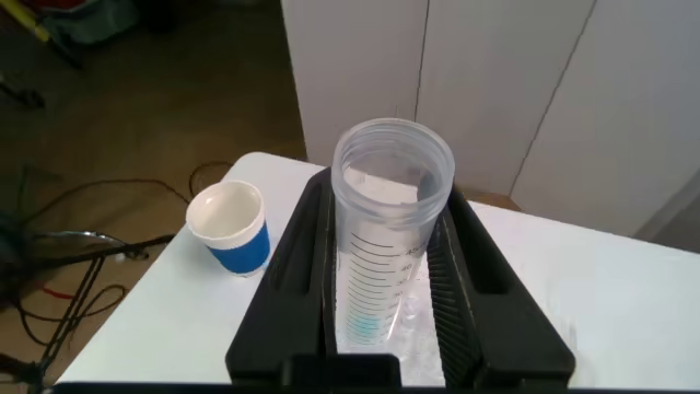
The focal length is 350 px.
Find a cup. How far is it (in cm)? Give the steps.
Position in the image: (230, 224)
Opposite edges: (220, 183), (234, 273)
Apparent span = sqrt((234 - 220)^2 + (273 - 183)^2) = 91 px
True span ≈ 10.0 cm
Distance = focal length * true span / apparent span = 350 * 10.0 / 91 = 38.5 cm
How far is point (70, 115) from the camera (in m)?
2.03
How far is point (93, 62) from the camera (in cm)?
241.0
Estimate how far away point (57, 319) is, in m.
1.20
